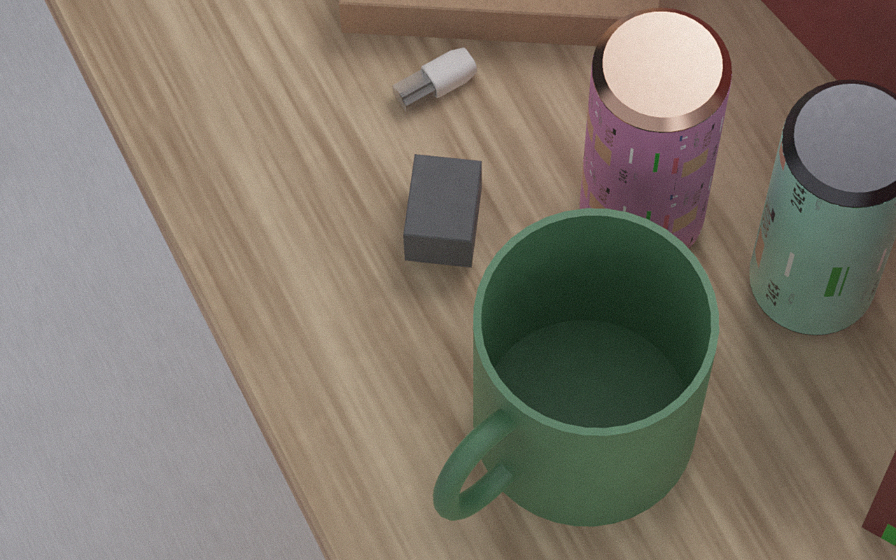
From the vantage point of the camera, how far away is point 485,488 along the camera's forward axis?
1.012 meters

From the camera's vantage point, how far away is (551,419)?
0.940 m

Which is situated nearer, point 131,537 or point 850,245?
point 850,245

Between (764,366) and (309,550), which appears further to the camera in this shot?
(309,550)

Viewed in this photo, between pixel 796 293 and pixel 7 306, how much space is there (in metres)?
1.176

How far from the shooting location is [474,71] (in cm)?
111.2

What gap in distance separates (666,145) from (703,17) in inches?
6.75

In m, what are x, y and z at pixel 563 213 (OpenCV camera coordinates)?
(0.044, -0.025, 0.973)

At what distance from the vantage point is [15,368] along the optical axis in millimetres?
2075

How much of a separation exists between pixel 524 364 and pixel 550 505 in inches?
2.70

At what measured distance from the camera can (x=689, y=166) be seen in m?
0.996

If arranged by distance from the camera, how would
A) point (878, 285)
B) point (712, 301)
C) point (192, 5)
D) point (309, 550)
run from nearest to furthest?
point (712, 301) < point (878, 285) < point (192, 5) < point (309, 550)

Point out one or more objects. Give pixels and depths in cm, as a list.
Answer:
- block (442, 211): 106.3 cm
- mug (585, 361): 106.1 cm

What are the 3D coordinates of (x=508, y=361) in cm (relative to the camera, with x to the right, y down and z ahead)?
(2.5, 3.4, 106.1)

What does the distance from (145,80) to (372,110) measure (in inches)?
3.94

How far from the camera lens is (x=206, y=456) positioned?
2043mm

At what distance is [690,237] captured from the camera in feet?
3.505

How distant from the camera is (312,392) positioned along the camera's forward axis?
1.061 metres
